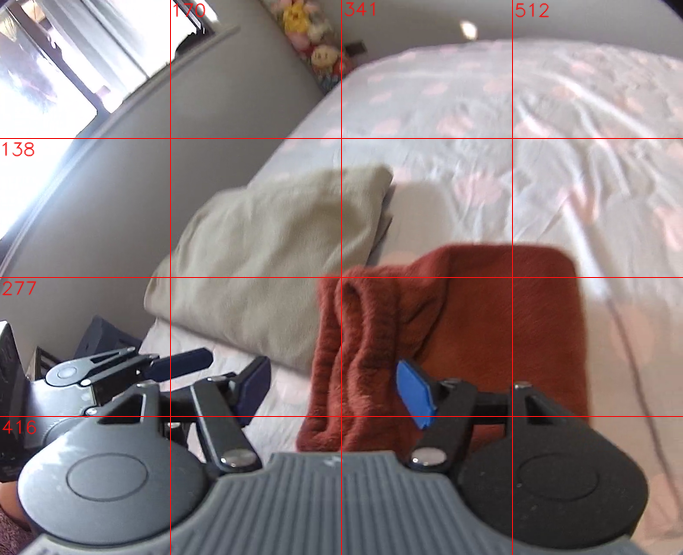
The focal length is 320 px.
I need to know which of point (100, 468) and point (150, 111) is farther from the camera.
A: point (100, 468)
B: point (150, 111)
B
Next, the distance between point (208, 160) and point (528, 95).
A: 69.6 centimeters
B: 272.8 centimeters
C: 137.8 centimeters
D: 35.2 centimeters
C
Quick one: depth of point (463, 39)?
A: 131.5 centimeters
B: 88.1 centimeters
A
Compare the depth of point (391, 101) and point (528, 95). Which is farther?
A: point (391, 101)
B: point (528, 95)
A
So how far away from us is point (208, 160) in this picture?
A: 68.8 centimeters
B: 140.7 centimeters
B
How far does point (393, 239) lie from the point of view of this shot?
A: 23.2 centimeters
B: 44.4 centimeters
B
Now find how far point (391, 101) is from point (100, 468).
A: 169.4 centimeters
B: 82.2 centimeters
B
